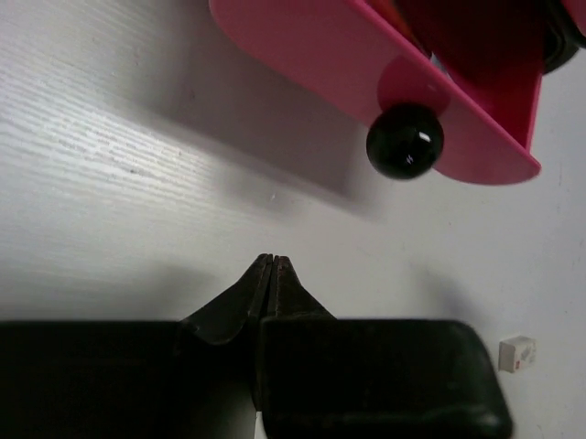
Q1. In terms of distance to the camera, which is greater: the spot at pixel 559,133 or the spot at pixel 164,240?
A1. the spot at pixel 559,133

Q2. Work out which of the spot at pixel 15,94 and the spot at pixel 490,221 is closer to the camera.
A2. the spot at pixel 15,94

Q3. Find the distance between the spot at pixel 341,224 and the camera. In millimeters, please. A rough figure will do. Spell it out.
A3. two hundred fifty-six millimetres

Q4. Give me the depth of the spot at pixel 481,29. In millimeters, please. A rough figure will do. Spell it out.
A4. one hundred ninety-six millimetres

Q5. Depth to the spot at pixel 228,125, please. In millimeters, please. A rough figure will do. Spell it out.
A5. two hundred four millimetres

